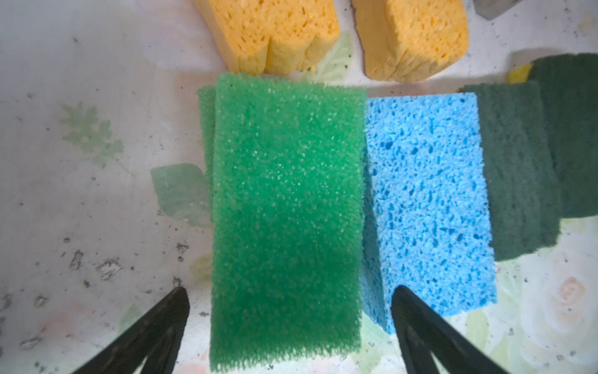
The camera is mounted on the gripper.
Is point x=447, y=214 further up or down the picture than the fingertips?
Up.
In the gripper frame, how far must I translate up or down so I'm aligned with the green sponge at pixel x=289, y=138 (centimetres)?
6.2 centimeters up.
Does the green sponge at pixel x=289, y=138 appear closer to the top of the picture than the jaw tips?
Yes.
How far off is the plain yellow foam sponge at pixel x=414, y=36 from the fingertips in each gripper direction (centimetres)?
7.0 centimeters to the right; 10.2 centimeters up; 7.6 centimeters forward.
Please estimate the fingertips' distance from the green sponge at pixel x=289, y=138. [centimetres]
~6.8 centimeters.
